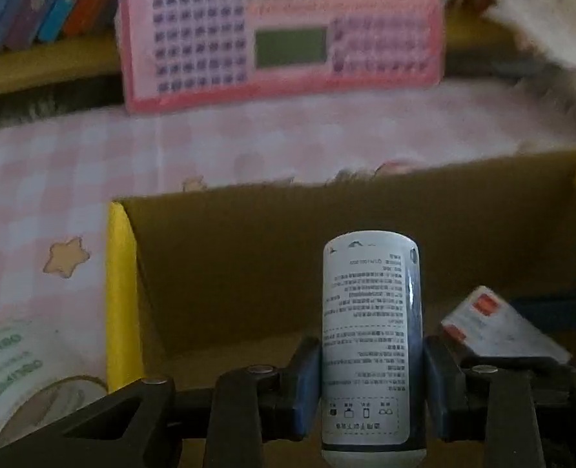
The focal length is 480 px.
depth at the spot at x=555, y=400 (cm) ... 8.4
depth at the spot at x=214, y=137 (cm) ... 41.0
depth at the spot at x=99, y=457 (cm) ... 6.8
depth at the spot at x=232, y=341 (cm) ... 26.9
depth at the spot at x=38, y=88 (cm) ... 46.6
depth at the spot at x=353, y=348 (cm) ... 13.4
